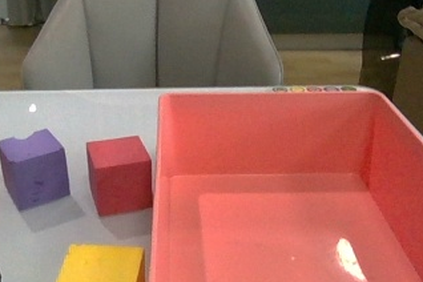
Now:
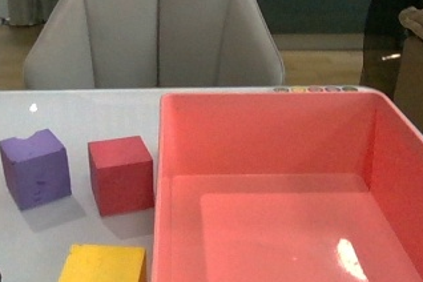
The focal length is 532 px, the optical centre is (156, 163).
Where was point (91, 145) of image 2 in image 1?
[89, 145]
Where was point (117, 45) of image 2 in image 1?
[116, 46]
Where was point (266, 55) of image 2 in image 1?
[265, 55]
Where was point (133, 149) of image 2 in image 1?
[132, 149]
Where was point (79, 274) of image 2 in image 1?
[77, 274]
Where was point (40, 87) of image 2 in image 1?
[39, 87]
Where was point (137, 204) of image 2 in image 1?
[136, 204]
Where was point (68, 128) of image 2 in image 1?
[67, 128]
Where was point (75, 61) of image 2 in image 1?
[73, 62]
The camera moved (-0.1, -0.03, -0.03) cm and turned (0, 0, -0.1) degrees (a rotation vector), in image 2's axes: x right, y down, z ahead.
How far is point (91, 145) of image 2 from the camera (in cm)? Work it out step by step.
Match in image 1: (89, 145)
Lens distortion: small
With the camera's turn undone = (89, 145) rotated by (0, 0, 0.1) degrees = (89, 145)
Parallax in x = 89 - 91 = -2 px, too small to triangulate
Depth ≈ 57.7 cm
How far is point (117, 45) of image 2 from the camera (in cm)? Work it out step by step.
Match in image 1: (116, 46)
Lens distortion: small
With the camera's turn undone = (116, 46) rotated by (0, 0, 0.1) degrees = (116, 46)
Parallax in x = 116 - 117 = -1 px, too small to triangulate
Depth ≈ 105.8 cm
